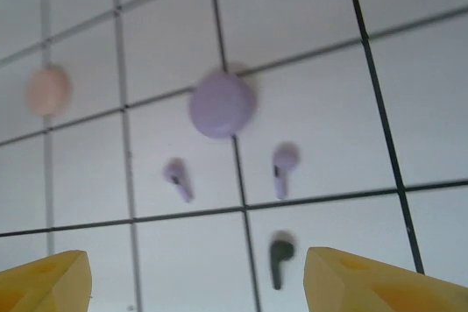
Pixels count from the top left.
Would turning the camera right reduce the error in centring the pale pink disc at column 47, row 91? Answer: No.
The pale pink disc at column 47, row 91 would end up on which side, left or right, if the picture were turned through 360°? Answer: Left.
